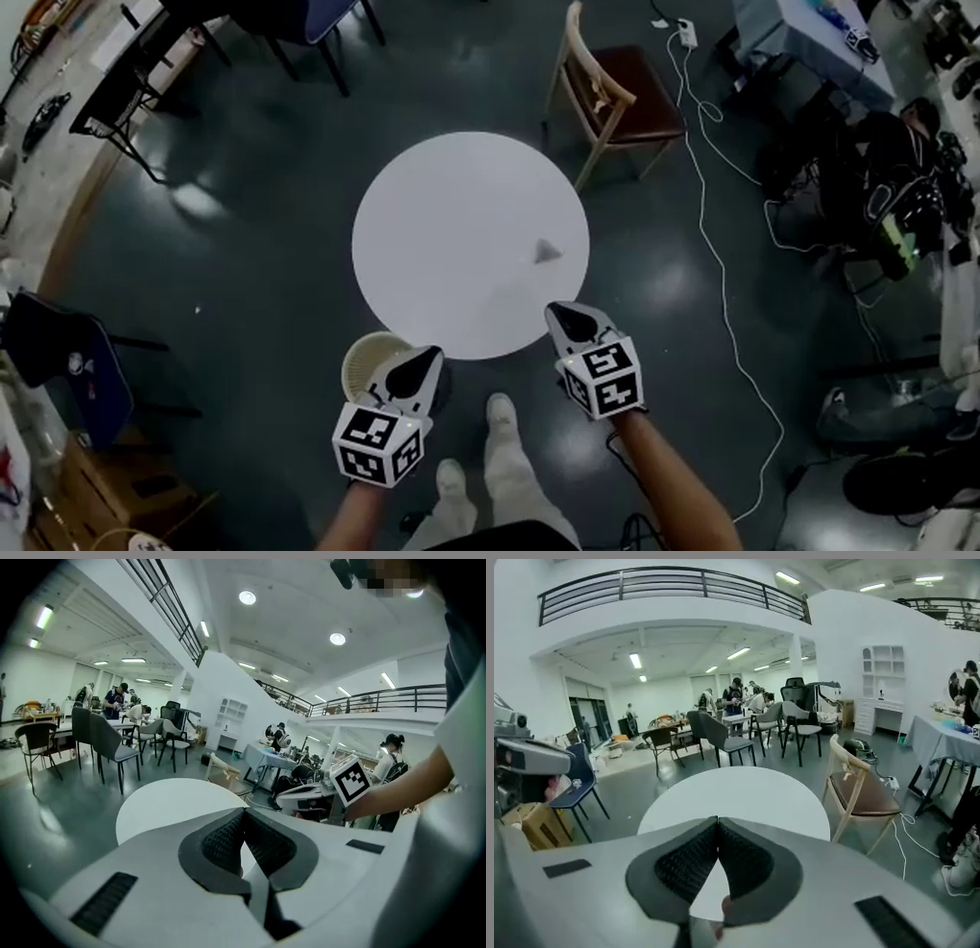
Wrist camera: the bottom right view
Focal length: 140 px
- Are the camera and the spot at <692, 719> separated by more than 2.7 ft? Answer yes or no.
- yes
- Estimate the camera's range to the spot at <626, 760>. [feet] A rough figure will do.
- 10 ft
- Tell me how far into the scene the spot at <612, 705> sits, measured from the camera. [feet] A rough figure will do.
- 14 ft
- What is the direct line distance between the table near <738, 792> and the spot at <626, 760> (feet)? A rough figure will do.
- 13 ft
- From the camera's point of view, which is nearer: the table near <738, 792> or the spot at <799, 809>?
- the spot at <799, 809>
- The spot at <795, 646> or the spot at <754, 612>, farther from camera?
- the spot at <795, 646>
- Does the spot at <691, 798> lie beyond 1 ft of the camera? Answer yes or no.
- yes
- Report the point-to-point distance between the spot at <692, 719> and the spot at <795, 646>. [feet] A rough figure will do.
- 11 ft
